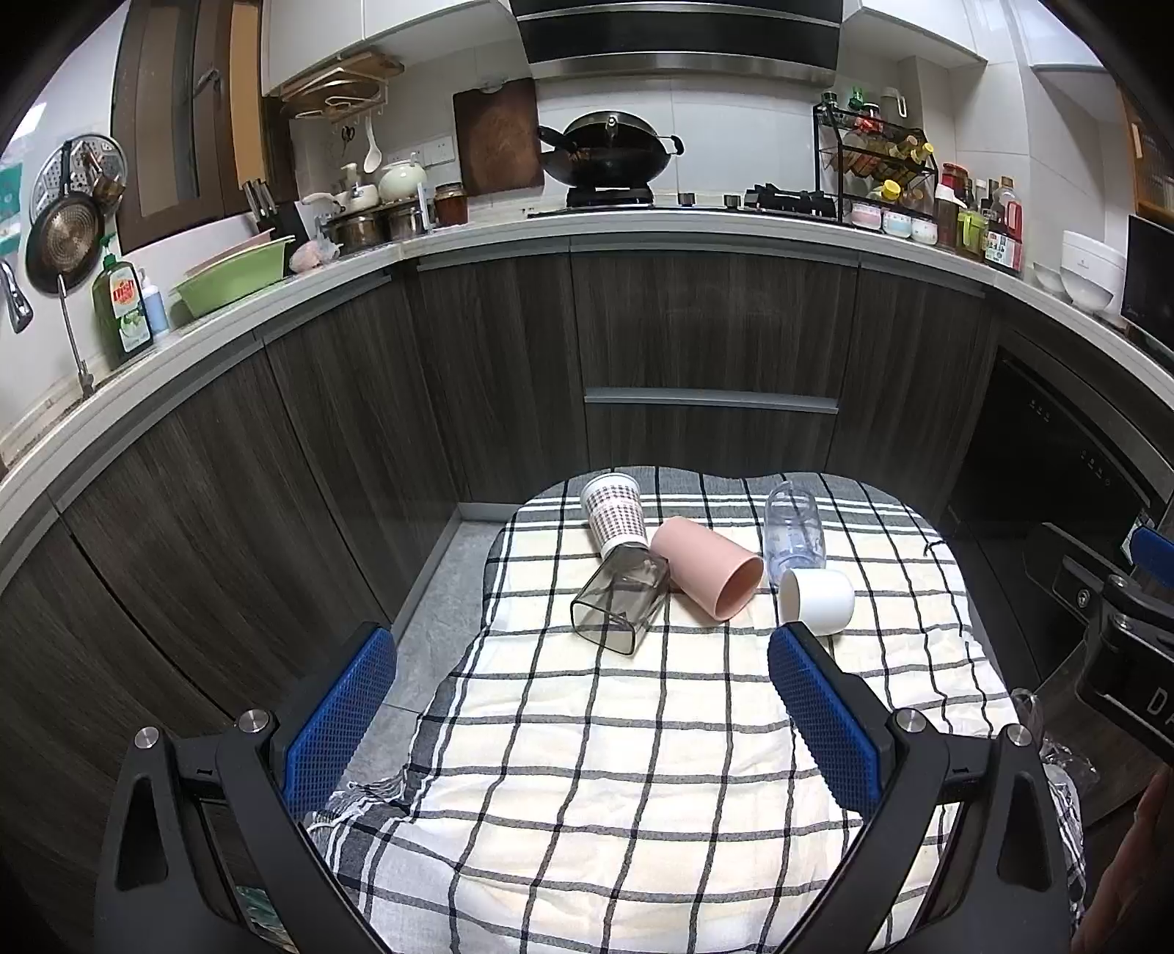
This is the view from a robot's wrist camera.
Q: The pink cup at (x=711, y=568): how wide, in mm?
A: Roughly 67 mm.
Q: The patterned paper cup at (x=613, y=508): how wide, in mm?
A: Roughly 62 mm.
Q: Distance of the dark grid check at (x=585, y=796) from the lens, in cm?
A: Roughly 30.3 cm.
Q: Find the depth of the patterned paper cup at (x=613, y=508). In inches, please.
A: Roughly 19.6 in.
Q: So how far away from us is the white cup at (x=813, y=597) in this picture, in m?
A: Roughly 0.370 m.
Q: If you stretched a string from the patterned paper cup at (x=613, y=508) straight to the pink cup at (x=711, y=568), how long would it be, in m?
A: Roughly 0.135 m.
